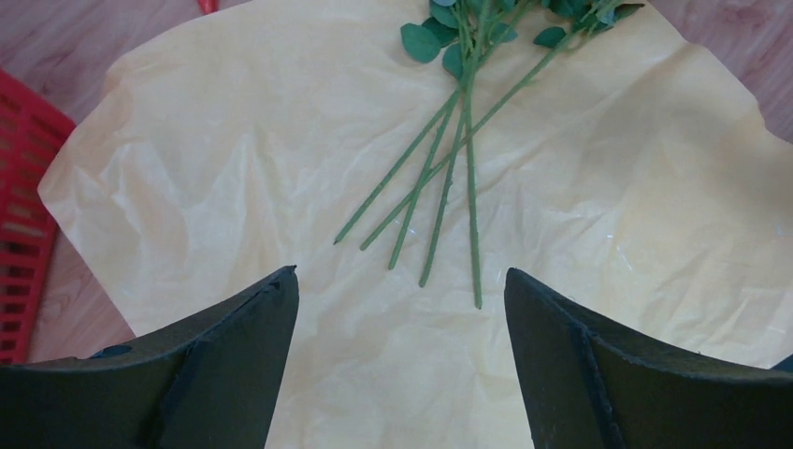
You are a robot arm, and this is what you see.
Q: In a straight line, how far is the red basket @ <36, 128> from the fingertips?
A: 35.2 centimeters
